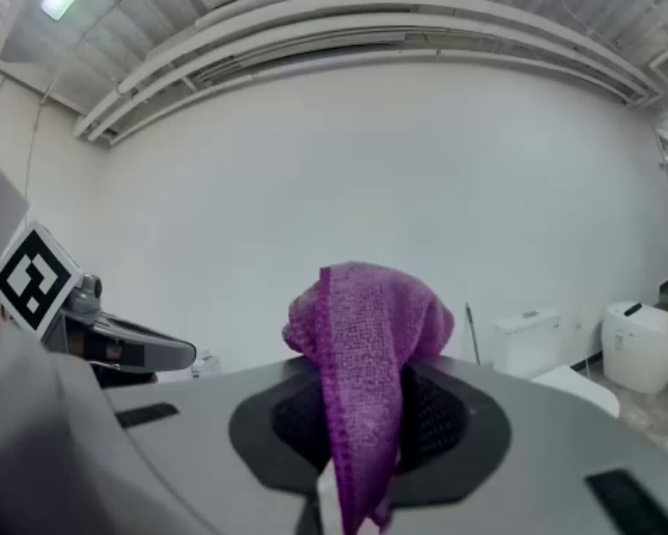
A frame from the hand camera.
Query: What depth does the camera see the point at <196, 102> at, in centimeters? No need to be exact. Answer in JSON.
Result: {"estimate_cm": 135}
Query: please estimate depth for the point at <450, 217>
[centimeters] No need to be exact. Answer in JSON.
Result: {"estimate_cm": 111}
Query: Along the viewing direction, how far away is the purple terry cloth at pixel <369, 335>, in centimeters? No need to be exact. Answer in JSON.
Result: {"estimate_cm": 8}
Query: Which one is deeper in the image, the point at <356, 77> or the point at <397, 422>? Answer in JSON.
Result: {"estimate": "point at <356, 77>"}
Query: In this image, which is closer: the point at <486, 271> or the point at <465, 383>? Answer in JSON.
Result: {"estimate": "point at <465, 383>"}
